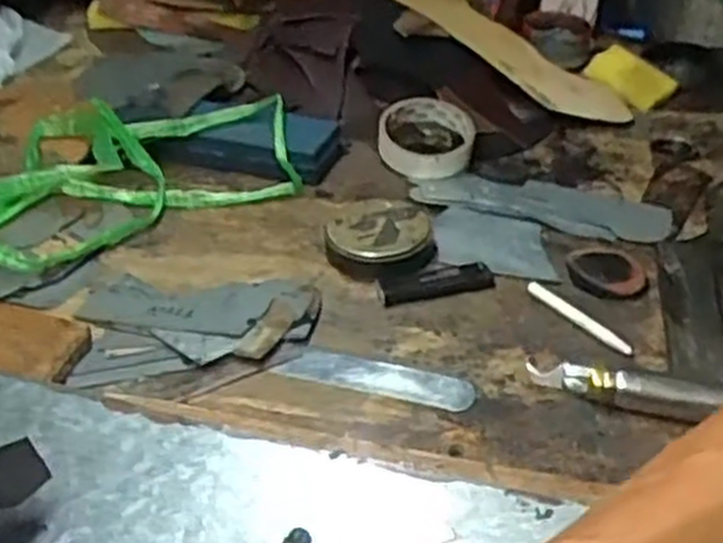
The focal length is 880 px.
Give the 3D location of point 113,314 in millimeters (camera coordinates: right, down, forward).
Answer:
(-168, 29, 603)

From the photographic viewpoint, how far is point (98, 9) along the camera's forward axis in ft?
3.31

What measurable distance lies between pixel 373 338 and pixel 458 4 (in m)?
0.58

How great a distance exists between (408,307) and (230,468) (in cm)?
18.9

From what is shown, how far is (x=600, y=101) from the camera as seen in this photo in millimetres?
875

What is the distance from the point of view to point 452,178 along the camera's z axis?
767 mm

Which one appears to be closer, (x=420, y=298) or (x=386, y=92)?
(x=420, y=298)

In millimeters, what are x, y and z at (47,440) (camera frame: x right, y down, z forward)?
(-168, 91, 479)

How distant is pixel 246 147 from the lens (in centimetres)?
78.4

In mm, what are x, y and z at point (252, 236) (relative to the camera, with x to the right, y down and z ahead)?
(-83, -26, 674)

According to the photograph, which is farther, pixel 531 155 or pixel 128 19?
pixel 128 19

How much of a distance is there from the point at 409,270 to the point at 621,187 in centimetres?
25.5

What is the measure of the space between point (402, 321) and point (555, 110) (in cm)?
36.8

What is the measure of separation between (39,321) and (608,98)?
583mm

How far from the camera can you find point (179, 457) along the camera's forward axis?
0.47m

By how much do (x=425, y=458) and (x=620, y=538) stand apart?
0.15 metres

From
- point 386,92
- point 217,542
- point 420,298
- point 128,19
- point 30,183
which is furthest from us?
point 128,19

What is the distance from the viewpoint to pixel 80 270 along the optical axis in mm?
637

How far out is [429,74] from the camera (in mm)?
892

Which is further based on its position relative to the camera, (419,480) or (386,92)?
(386,92)

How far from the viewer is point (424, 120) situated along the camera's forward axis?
2.664ft

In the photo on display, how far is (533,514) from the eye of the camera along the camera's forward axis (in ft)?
1.39

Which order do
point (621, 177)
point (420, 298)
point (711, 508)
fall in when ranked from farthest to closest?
point (621, 177) > point (420, 298) > point (711, 508)
